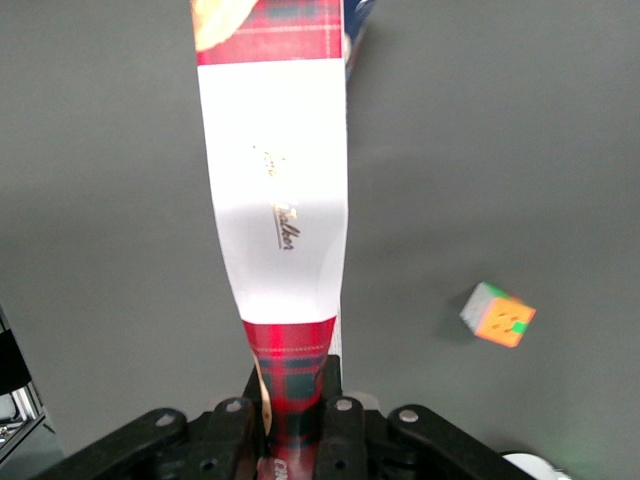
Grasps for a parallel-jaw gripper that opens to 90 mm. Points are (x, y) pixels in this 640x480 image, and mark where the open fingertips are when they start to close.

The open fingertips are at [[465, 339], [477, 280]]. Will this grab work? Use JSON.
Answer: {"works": false, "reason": "slips"}

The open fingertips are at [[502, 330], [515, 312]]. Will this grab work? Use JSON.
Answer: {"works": false, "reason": "too_narrow"}

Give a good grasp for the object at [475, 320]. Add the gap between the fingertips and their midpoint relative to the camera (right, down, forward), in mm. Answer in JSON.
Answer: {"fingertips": [[484, 341], [516, 289]], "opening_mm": 83, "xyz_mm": [238, 95, 519]}

